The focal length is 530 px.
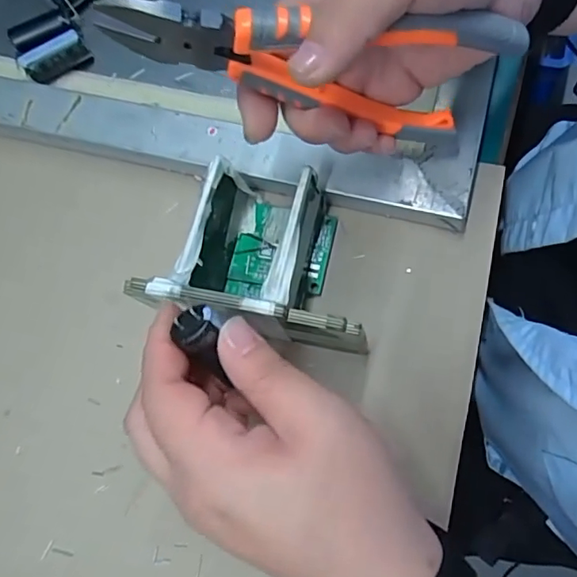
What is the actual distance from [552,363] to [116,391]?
22.0cm

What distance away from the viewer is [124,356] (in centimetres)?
30.9

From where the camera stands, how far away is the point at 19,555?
29.7 cm

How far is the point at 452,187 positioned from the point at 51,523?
0.261 metres

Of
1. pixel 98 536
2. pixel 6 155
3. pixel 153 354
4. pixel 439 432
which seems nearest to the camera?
pixel 153 354

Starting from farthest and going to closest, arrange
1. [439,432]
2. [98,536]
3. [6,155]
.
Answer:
[6,155], [98,536], [439,432]

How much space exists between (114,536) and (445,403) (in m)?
0.171

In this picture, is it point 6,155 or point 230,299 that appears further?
point 6,155

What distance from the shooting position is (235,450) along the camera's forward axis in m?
0.189

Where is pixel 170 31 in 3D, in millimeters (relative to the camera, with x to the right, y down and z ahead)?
(-39, -90, 191)

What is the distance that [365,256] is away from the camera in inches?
11.54

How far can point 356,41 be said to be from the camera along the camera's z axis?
0.171 m

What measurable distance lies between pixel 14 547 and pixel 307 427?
185mm

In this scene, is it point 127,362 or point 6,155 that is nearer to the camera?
point 127,362

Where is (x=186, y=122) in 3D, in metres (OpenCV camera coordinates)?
(-0.054, -0.096, 0.313)

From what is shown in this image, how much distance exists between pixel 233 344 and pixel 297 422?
4.0 centimetres

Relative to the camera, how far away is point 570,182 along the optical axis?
25.1 cm

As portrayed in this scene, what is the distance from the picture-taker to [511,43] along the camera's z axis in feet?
0.628

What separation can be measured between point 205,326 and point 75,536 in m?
0.147

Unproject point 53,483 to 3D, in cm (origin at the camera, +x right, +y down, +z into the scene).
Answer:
(-11.1, 9.5, 30.1)

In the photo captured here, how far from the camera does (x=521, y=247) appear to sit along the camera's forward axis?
0.317m

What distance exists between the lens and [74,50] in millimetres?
347
